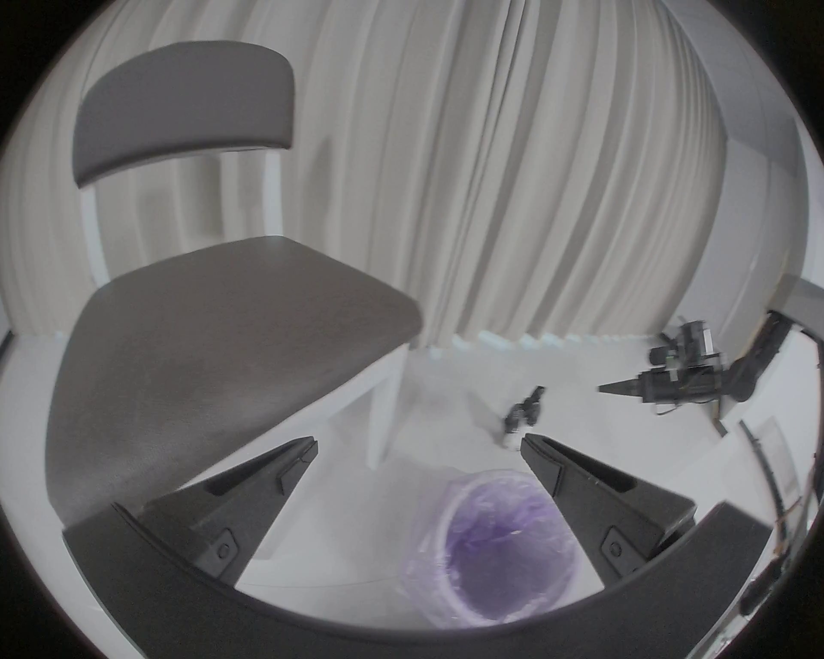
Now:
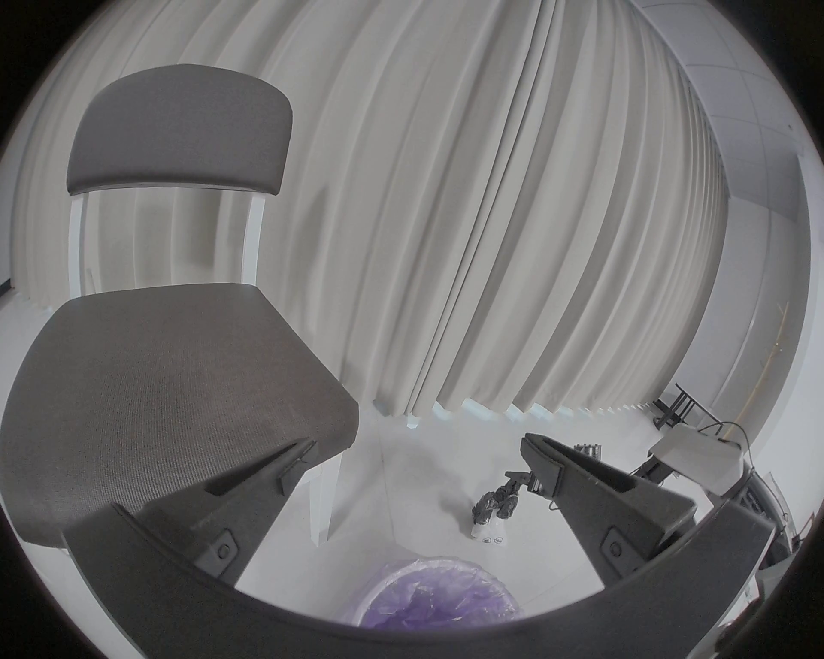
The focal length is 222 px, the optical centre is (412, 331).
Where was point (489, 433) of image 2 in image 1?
[505, 358]
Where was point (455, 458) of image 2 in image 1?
[479, 382]
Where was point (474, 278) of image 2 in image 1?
[480, 210]
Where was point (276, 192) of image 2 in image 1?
[288, 146]
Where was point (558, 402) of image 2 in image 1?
[567, 329]
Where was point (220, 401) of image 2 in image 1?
[311, 309]
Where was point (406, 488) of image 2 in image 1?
[440, 411]
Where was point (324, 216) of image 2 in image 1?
[333, 166]
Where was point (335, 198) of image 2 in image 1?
[341, 148]
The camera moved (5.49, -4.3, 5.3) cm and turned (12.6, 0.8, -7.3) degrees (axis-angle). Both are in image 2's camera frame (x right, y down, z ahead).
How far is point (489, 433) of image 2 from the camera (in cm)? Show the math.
Same point in image 1: (505, 358)
Lens distortion: too large to triangulate
Depth ≈ 83.0 cm
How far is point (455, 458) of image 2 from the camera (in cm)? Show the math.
Same point in image 1: (479, 382)
Lens distortion: too large to triangulate
Depth ≈ 67.4 cm
